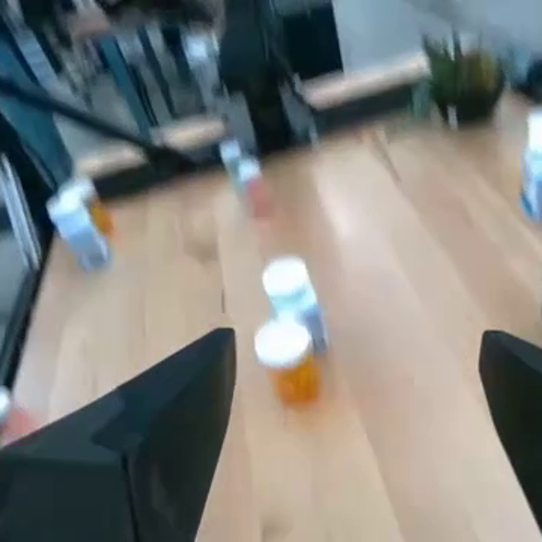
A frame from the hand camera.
What's the camera's distance to the bottle at (285, 277)?
Options: 415 mm | 722 mm
415 mm

How far forward of the tool tip is the cap at (282, 339), along the tool axis?
Options: 114 mm | 250 mm
250 mm

What's the sideways correction so the jaws line up with the bottle at (285, 277)?
Options: 39 mm to the left | 39 mm to the right
39 mm to the left

